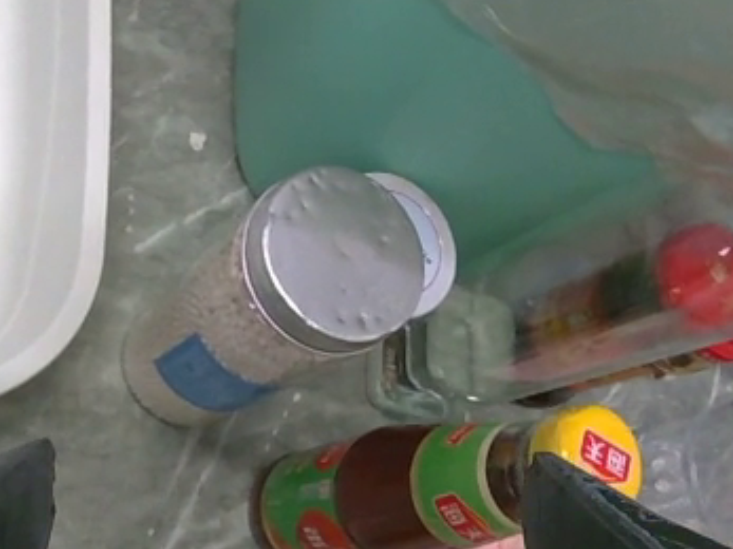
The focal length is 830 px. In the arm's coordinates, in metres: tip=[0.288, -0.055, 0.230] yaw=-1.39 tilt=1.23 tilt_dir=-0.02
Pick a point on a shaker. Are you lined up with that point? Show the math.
Shaker: at (279, 286)
Spot straight below the gripper: (42, 543)
Error right in the image ~ 0.030 m
Error up in the image ~ 0.064 m
Image right, in the arm's axes = (cos(yaw), sin(yaw)) = (cos(-1.39), sin(-1.39)) = (0.180, -0.984)
Image up, in the arm's axes = (-sin(yaw), cos(yaw)) = (0.984, 0.180)
Move = error right * image right + error up * image up = 0.030 * (0.180, -0.984) + 0.064 * (0.984, 0.180) = (0.068, -0.018) m
New position = tip + move = (0.288, -0.055) + (0.068, -0.018) = (0.356, -0.073) m
Distance to move = sqrt(0.068**2 + (-0.018)**2) = 0.070 m
Lined up (within 0.02 m)? 0.070 >= 0.02, so no
